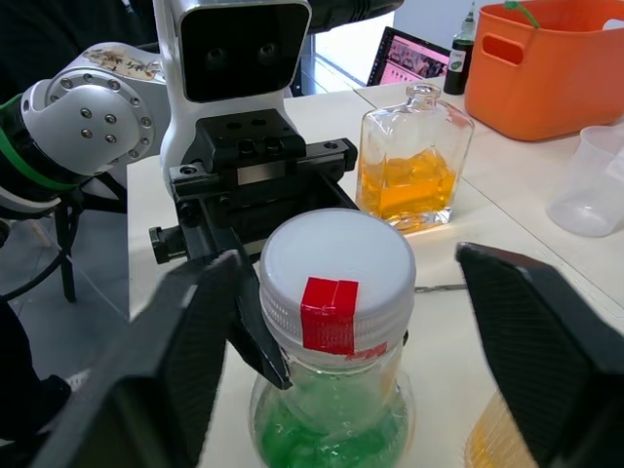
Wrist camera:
Give the 3D distance separating the square bottle at [409, 175] and the point at [519, 95]. 27.5 centimeters
Report the depth value at the white cap at [337, 255]. 8.5 centimeters
i need the depth for the square bottle at [409, 175] 35.3 centimeters
The point at [206, 210] to the white cap at [337, 255], how far? 7.7 centimeters
how far away is the point at [111, 126] from the camera in this shot 20.7 centimeters
How far back from the lens is the point at [463, 207]? 43.0 centimeters
